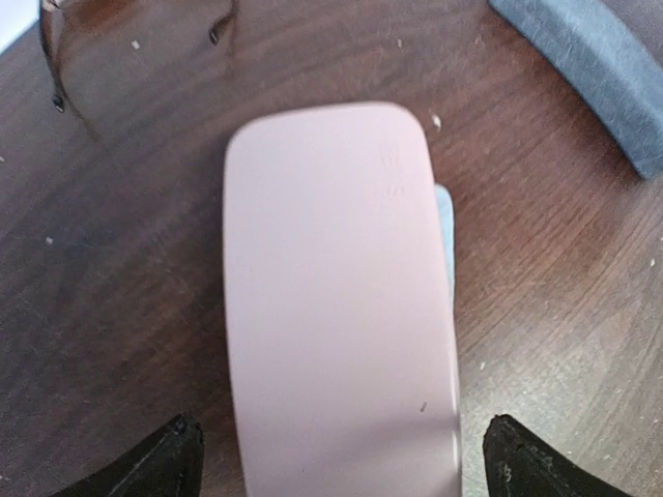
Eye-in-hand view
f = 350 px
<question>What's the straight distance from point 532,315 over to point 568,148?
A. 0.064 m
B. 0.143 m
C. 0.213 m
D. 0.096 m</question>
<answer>D.</answer>
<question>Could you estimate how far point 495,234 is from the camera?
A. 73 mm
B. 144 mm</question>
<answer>B.</answer>
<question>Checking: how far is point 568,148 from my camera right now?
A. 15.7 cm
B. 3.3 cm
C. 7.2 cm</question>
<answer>A.</answer>
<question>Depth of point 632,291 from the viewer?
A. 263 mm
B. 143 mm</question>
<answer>B.</answer>
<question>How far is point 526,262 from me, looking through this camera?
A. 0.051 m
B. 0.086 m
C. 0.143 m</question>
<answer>C.</answer>
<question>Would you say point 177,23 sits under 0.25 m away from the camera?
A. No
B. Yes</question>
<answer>B.</answer>
